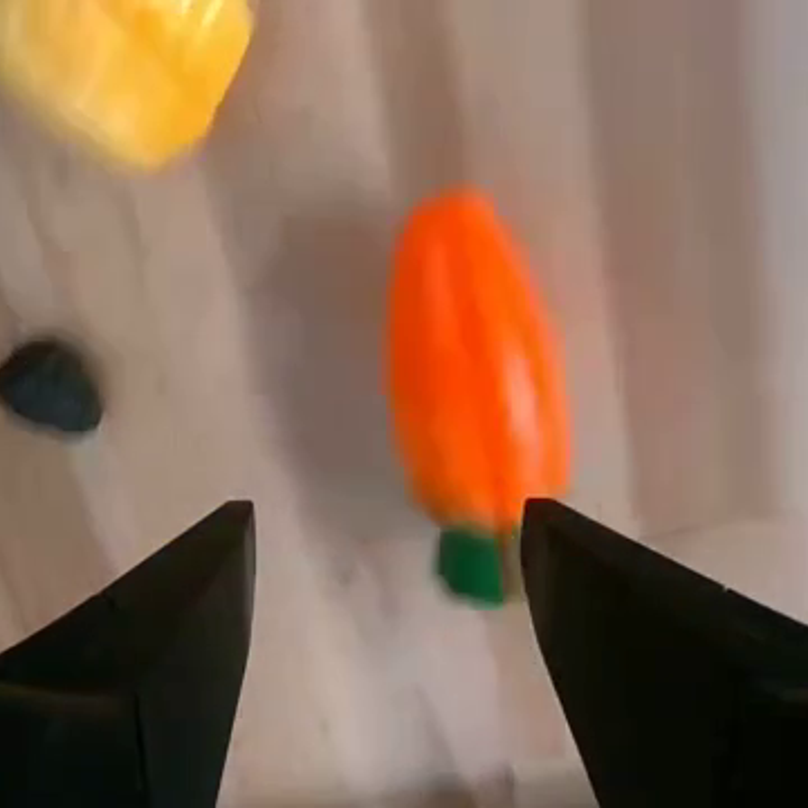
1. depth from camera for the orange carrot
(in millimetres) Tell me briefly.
Looking through the camera, the orange carrot is about 147mm away.
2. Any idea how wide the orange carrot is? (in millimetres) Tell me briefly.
A grasp on the orange carrot requires a jaw opening of about 38mm.
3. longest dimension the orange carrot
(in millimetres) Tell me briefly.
The actual length of the orange carrot is close to 91mm.
